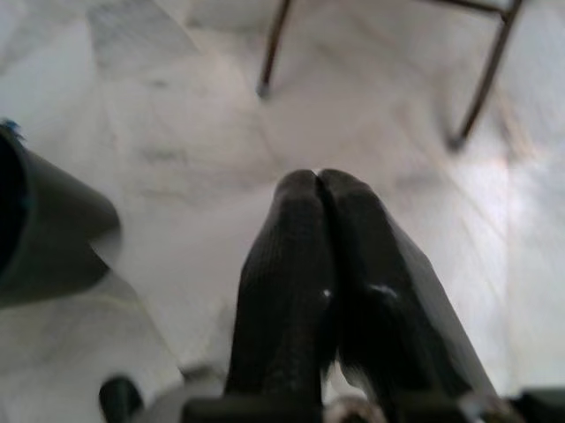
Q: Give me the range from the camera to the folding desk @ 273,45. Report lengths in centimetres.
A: 72.3
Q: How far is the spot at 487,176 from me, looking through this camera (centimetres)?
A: 69.3
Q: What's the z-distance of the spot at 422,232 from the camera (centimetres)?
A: 68.1
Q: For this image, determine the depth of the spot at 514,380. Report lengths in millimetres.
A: 616
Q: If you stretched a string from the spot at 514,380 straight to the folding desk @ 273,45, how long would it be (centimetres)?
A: 76.5
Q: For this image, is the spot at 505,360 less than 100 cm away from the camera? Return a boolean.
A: True
